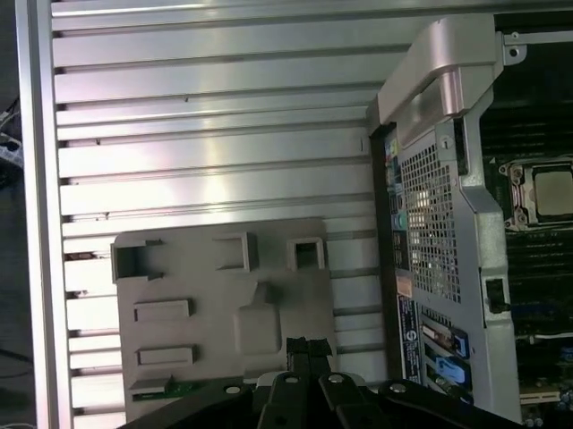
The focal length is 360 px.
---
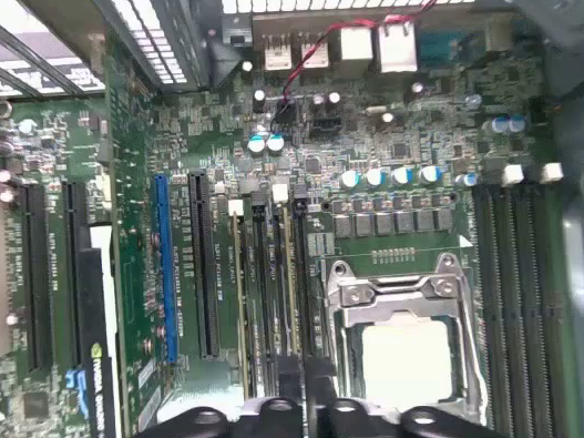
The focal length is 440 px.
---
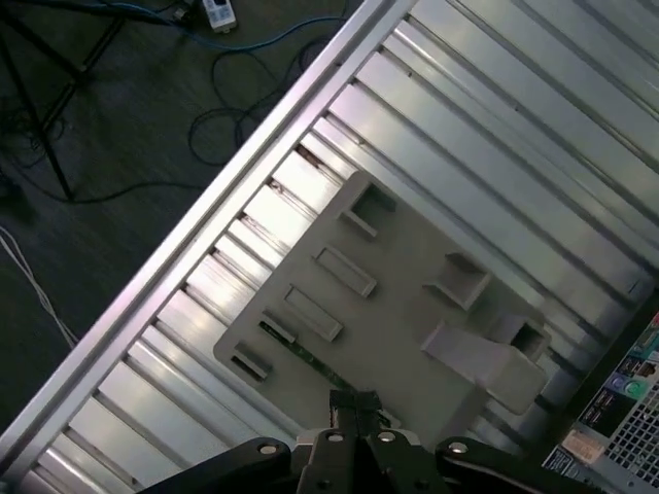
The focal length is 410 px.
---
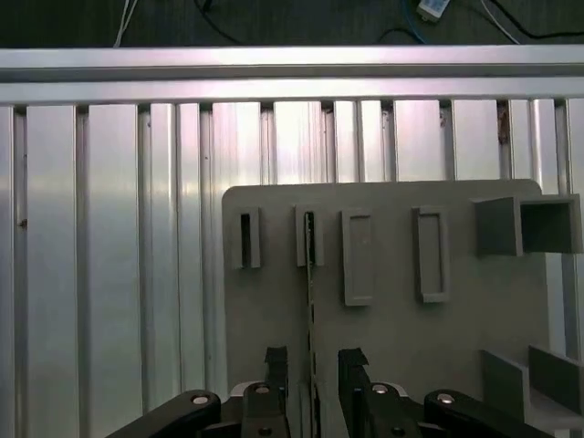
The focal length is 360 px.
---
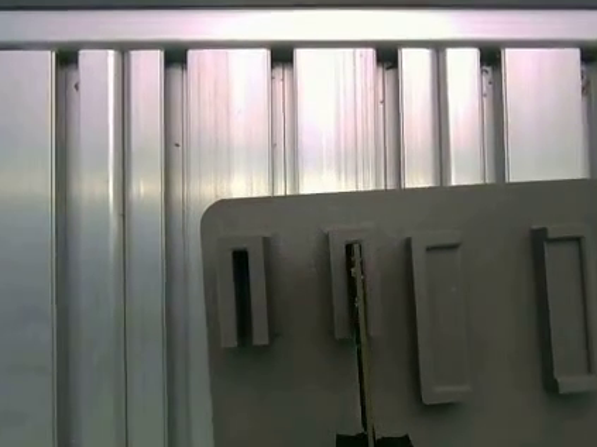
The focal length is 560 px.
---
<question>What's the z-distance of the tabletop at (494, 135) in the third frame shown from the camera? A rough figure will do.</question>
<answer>Roughly 37 centimetres</answer>
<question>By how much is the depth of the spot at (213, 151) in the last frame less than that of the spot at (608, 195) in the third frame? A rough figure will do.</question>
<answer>16 centimetres</answer>
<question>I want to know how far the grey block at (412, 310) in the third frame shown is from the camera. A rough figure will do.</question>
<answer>Roughly 36 centimetres</answer>
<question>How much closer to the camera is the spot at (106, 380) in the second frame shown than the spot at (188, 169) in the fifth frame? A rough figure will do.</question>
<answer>7 centimetres</answer>
